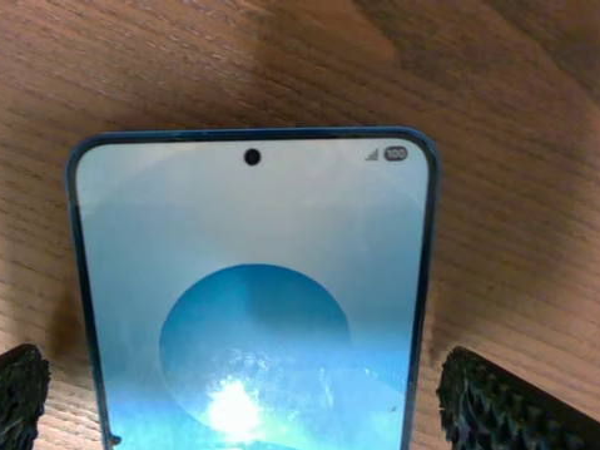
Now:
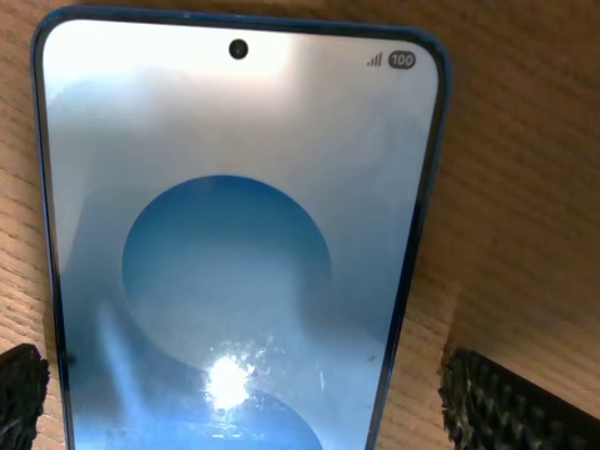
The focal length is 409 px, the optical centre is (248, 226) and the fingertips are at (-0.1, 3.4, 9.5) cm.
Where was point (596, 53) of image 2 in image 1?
[556, 122]
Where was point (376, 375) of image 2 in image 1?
[399, 423]
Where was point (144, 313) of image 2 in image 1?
[183, 390]
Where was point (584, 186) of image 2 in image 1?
[560, 233]
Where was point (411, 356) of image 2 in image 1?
[426, 397]
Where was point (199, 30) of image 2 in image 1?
[216, 144]
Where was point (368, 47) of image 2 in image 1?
[365, 145]
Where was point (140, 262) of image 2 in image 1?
[176, 345]
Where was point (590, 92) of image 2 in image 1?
[555, 155]
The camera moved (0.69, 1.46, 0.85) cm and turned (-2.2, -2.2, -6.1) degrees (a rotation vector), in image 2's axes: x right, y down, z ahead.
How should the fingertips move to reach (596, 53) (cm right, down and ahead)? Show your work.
In image 1: (556, 122)
Lens distortion: small
With the camera's turn undone = (556, 122) rotated by (2.2, 2.2, 6.1) degrees = (595, 137)
Parallax in y = 137 - 53 = 84 px
Pixels from centre = 137 - 226 = -89 px
Depth = (focal length × move down - pixels from centre × move ahead) / parallax = (409 × 1.46 - (-89) × 0.85) / 84 = (597.14 - (-75.65)) / 84 = 672.79 / 84 = 8.0 cm
Right of the camera = (x - centre x) × depth / focal length = (596 - 248) × 8.0 / 409 = 6.8 cm
Down from the camera = (y - centre y) × depth / focal length = (53 - 226) × 8.0 / 409 = -3.4 cm
Offset = (right, down, depth) - fingertips = (6.8, -3.4, 8.0) - (-0.1, 3.4, 9.5) = (6.9, -6.8, -1.5) cm
Between the fingers? no
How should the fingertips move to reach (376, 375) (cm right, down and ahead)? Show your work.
In image 1: (399, 423)
Lens distortion: small
With the camera's turn undone = (399, 423) rotated by (2.2, 2.2, 6.1) degrees = (393, 422)
Parallax in y = 422 - 375 = 47 px
Pixels from centre = 422 - 226 = 196 px
Depth = (focal length × move down - pixels from centre × move ahead) / parallax = (409 × 1.46 - 196 × 0.85) / 47 = (597.14 - 166.6) / 47 = 430.54 / 47 = 9.2 cm
Right of the camera = (x - centre x) × depth / focal length = (376 - 248) × 9.2 / 409 = 2.9 cm
Down from the camera = (y - centre y) × depth / focal length = (375 - 226) × 9.2 / 409 = 3.4 cm
Offset = (right, down, depth) - fingertips = (2.9, 3.4, 9.2) - (-0.1, 3.4, 9.5) = (3.0, 0.0, -0.3) cm
Between the fingers? maybe
